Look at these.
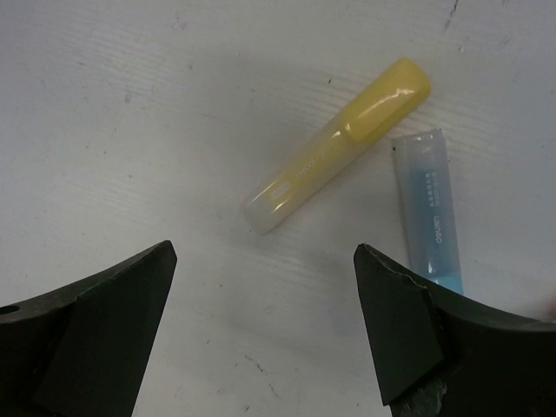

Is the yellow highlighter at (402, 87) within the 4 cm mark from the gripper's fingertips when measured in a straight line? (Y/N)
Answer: N
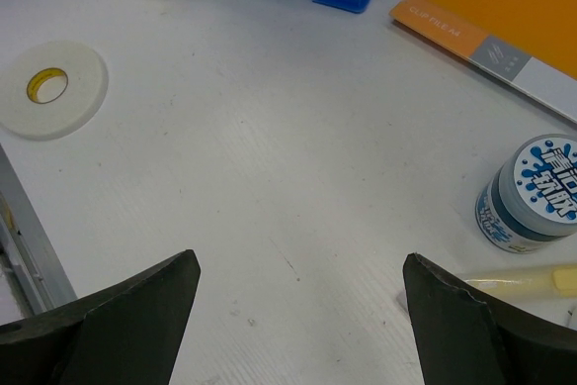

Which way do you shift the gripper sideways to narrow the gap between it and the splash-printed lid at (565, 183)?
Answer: right
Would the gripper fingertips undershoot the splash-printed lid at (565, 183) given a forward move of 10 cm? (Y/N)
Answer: N
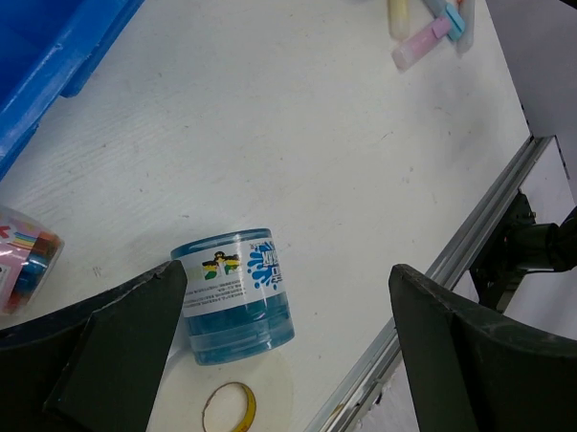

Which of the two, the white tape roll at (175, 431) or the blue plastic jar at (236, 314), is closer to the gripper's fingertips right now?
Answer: the blue plastic jar
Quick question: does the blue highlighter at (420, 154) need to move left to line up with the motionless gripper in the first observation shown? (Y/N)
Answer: Y
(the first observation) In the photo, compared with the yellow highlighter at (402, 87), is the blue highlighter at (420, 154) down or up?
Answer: down
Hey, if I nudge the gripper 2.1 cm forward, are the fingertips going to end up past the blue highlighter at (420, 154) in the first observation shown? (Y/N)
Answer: N
